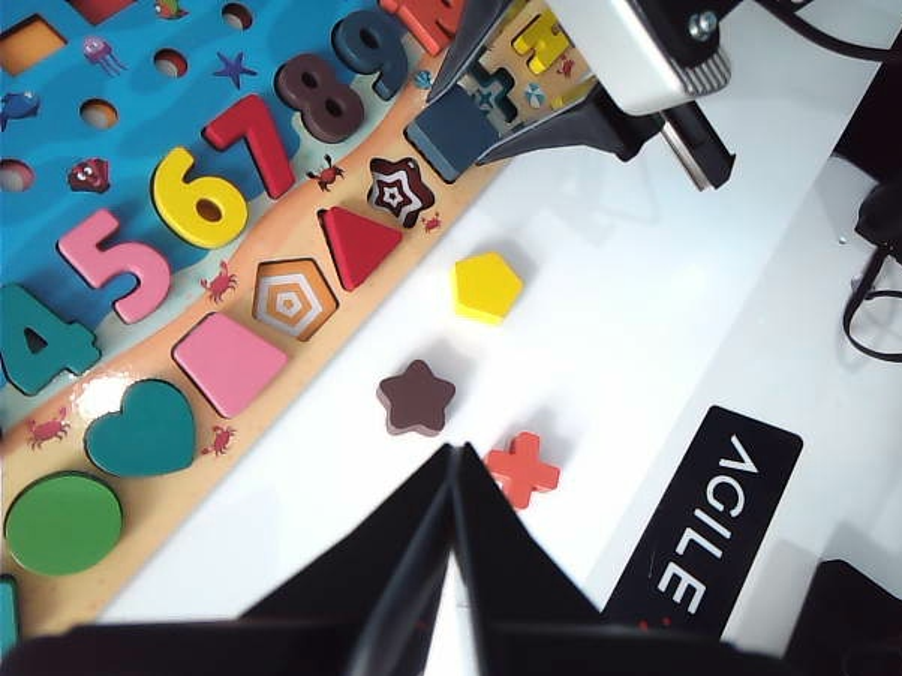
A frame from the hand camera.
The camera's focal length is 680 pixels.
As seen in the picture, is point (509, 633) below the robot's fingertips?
Yes.
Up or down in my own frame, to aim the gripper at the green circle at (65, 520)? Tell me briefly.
Shift down.
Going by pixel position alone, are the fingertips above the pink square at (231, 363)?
No.
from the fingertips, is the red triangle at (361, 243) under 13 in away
Yes.
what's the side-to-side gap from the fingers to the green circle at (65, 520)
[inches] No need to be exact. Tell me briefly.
Should be 6 in to the left.
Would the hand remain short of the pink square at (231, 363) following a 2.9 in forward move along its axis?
Yes.
